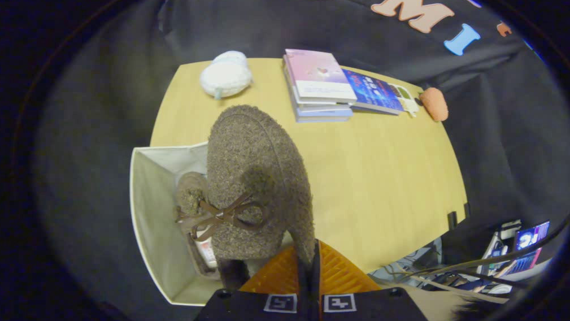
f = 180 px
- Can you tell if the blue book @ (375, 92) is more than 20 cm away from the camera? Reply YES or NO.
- YES.
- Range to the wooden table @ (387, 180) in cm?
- About 46.3 cm.
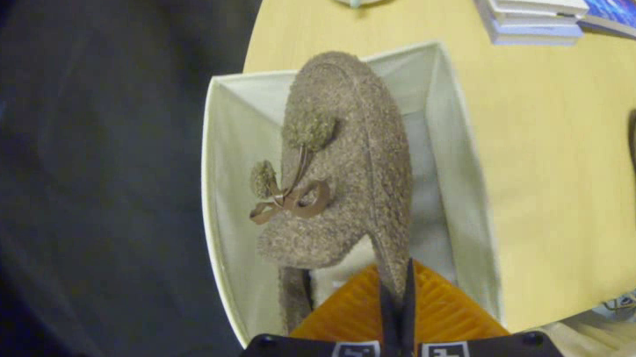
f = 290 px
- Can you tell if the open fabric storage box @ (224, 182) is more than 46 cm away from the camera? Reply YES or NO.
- NO.
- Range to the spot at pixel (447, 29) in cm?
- About 35.0 cm.
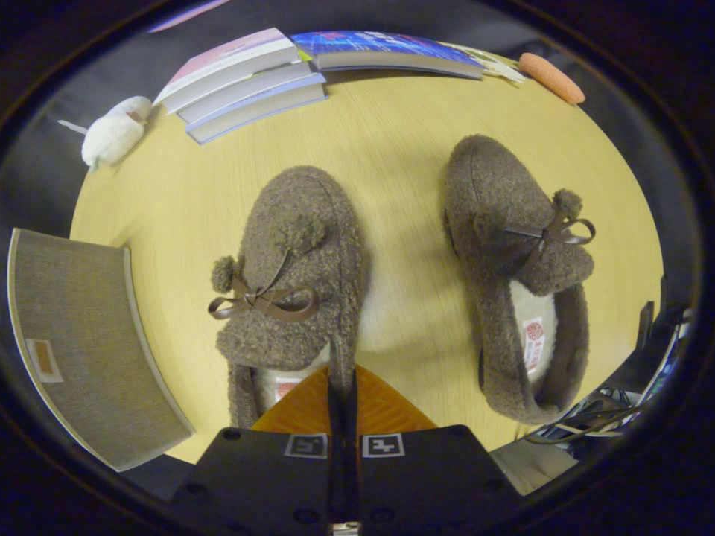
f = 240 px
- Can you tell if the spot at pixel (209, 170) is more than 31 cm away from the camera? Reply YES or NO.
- NO.
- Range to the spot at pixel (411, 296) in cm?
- About 17.8 cm.
